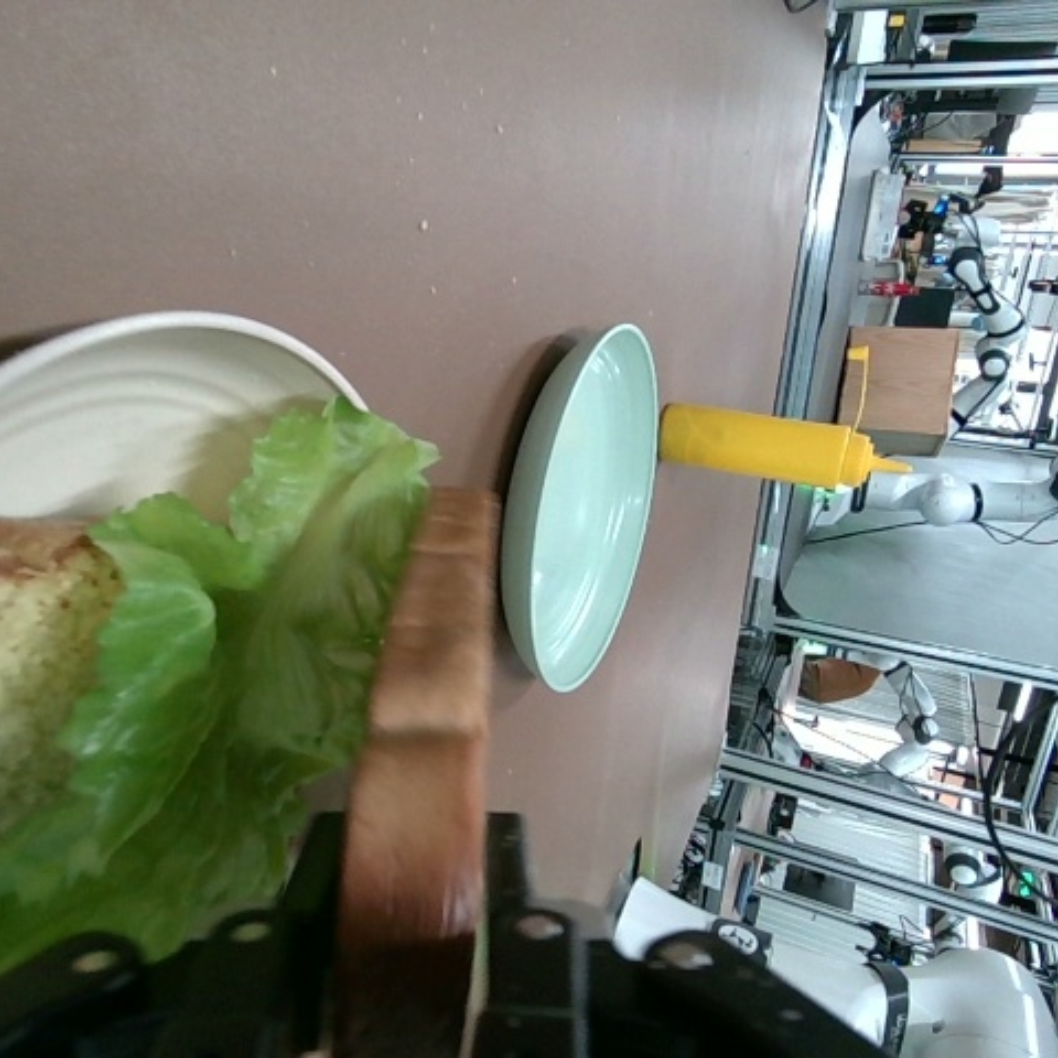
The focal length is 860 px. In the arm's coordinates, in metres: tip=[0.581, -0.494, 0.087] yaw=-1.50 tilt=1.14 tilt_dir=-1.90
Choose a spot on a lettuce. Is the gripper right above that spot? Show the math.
Lettuce: at (241, 633)
Spot straight below the gripper: (187, 773)
Gap right in the image ≈ 0.025 m
Gap up in the image ≈ 0.022 m
Image right, in the arm's axes = (cos(yaw), sin(yaw)) = (cos(-1.50), sin(-1.50)) = (0.071, -0.997)
Image up, in the arm's axes = (-sin(yaw), cos(yaw)) = (0.997, 0.071)
Move = gap right · image right + gap up · image up = 0.025 · (0.071, -0.997) + 0.022 · (0.997, 0.071) = (0.024, -0.023) m
Goal = tip + move = (0.581, -0.494) + (0.024, -0.023) = (0.605, -0.517) m
Length of the move = √(0.024² + (-0.023)²) = 0.033 m
Lined up (within 0.02 m)? 0.033 ≥ 0.02, so no
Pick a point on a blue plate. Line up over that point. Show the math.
Blue plate: at (585, 463)
Spot straight below the gripper: (187, 773)
Gap right in the image ≈ 0.336 m
Gap up in the image ≈ -0.048 m (measured parallel to the ground, though from here the point appears above the landing spot)
Image right, in the arm's axes = (cos(yaw), sin(yaw)) = (cos(-1.50), sin(-1.50)) = (0.071, -0.997)
Image up, in the arm's axes = (-sin(yaw), cos(yaw)) = (0.997, 0.071)
Move = gap right · image right + gap up · image up = 0.336 · (0.071, -0.997) + (-0.048) · (0.997, 0.071) = (-0.024, -0.338) m
Goal = tip + move = (0.581, -0.494) + (-0.024, -0.338) = (0.557, -0.832) m
Length of the move = √((-0.024)² + (-0.338)²) = 0.339 m
Already lined up (within 0.02 m)? 0.339 ≥ 0.02, so no
